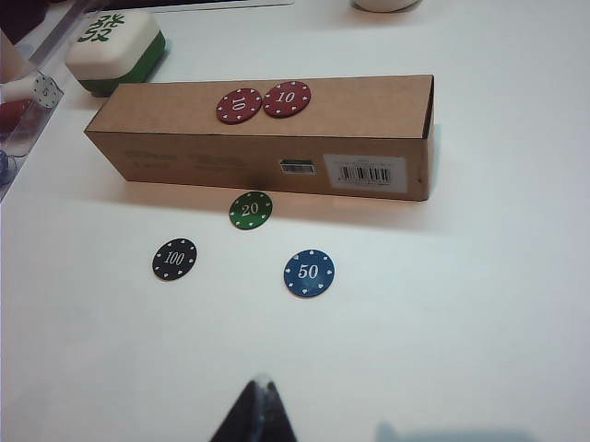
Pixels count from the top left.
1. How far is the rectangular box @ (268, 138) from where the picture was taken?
0.312 m
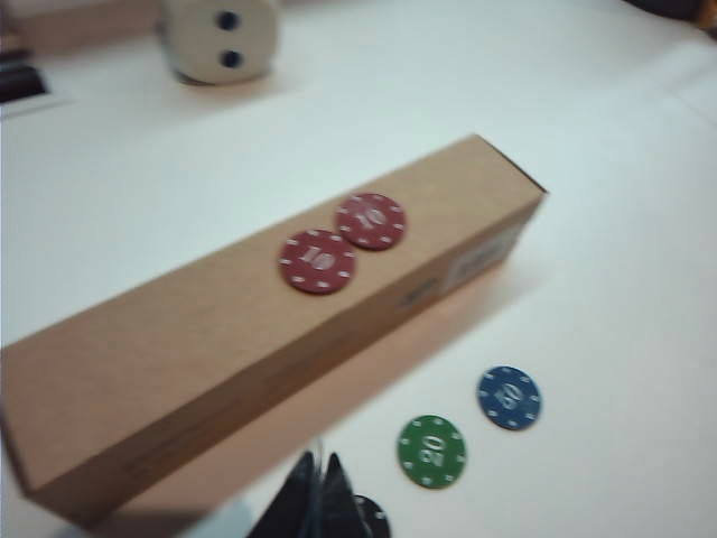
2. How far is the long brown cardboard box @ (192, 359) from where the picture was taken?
0.218 m
